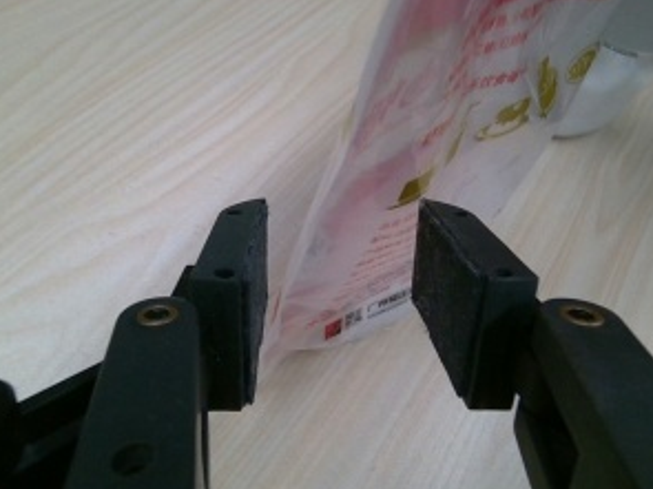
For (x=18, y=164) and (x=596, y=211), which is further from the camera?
(x=596, y=211)

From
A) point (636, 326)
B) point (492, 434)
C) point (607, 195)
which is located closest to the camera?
point (492, 434)

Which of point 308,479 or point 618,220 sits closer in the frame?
point 308,479

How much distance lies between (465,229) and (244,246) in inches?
1.67

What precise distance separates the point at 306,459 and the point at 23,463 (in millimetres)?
131

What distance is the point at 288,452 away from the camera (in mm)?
177

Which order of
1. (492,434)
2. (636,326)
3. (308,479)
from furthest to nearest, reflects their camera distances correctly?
1. (636,326)
2. (492,434)
3. (308,479)

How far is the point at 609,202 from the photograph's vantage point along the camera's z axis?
0.287m

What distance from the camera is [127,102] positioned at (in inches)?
9.83

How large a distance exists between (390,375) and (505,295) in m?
0.133

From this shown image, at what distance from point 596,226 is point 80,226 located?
26.9cm

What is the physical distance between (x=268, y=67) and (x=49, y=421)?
10.20 inches

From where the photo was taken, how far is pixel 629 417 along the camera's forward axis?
53 millimetres

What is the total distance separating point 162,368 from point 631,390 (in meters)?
0.057

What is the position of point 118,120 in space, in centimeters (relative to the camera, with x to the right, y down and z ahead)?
(-10.7, -6.4, 24.2)

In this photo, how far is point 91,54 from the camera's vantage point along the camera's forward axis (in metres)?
0.263

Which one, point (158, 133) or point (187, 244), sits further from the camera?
point (158, 133)

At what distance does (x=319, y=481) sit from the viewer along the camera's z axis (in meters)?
0.174

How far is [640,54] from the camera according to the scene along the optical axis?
25.7 cm

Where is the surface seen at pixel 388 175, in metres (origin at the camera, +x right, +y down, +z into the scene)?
(0.016, -0.018, 0.128)

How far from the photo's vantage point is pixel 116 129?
239mm

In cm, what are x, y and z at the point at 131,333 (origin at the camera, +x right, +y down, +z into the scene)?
(-2.8, 1.3, 6.8)

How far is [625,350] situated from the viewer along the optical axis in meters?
0.064
